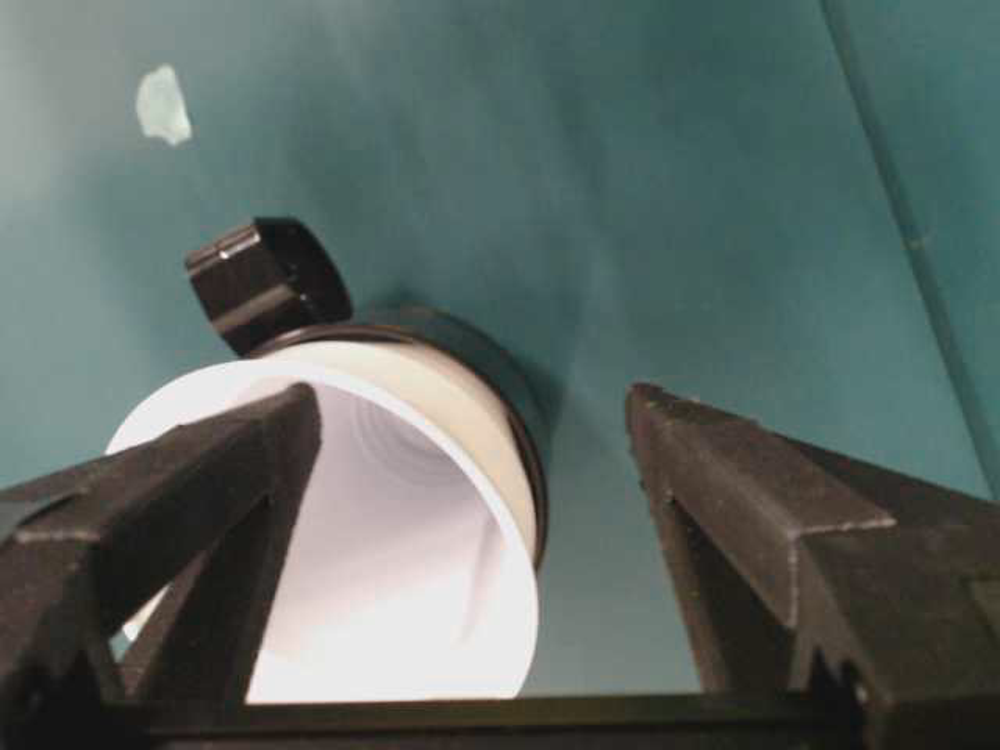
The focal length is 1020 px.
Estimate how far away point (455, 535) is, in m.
0.245
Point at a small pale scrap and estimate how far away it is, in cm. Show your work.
Position in the image: (161, 110)
Opposite edges: (151, 72), (170, 144)
Apparent size = √((170 - 151)² + (144 - 72)²) = 74 px
Actual size ≈ 1.8 cm
Depth = focal length × actual size / apparent size = 1020 × 1.8 / 74 = 24.8 cm
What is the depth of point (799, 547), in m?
0.088
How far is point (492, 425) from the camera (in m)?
0.186
